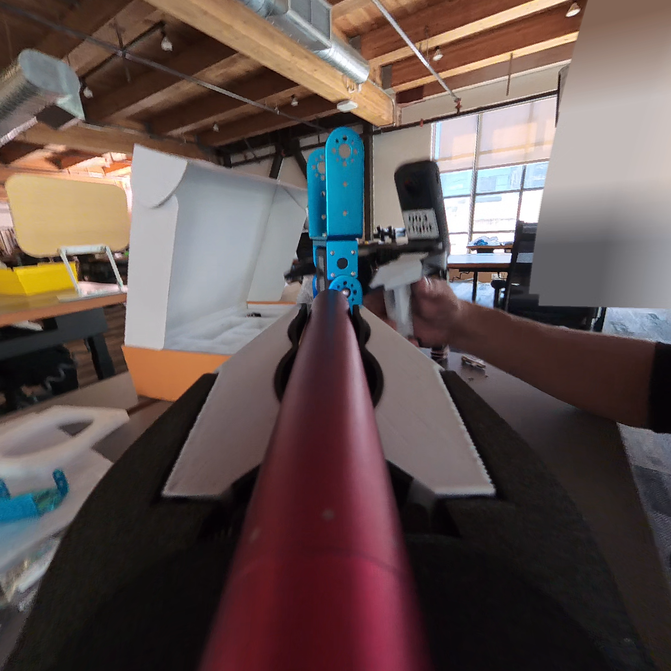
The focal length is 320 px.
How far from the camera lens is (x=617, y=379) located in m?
0.337

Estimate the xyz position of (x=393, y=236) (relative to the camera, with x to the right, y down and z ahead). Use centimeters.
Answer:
(79.7, -136.8, 438.3)

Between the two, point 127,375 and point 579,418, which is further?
point 127,375

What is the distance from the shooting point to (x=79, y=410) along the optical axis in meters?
0.440

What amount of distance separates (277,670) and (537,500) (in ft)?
0.173

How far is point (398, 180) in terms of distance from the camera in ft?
1.103

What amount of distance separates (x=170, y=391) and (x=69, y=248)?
94.8 cm

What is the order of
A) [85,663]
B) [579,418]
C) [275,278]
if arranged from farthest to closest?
1. [275,278]
2. [579,418]
3. [85,663]

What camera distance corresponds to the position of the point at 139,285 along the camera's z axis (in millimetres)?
441

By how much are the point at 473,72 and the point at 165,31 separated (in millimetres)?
4305

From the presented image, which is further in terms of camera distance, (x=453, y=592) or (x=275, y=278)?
(x=275, y=278)

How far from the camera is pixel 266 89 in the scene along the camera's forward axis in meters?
4.991

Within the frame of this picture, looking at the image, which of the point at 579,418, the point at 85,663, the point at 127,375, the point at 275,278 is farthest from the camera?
the point at 275,278

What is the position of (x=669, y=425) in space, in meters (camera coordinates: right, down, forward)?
(0.340, 0.091, 0.325)

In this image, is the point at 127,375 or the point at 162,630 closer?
the point at 162,630

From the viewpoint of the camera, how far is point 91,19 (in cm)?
335.6

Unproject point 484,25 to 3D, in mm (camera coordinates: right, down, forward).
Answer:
(1706, -3563, 3675)

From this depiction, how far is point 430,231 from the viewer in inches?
13.71

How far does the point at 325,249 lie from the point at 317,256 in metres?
0.018

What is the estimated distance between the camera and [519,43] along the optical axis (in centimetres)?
411.2

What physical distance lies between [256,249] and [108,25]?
460.8 centimetres

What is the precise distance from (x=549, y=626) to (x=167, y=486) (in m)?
0.067

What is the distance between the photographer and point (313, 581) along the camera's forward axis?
0.042 meters
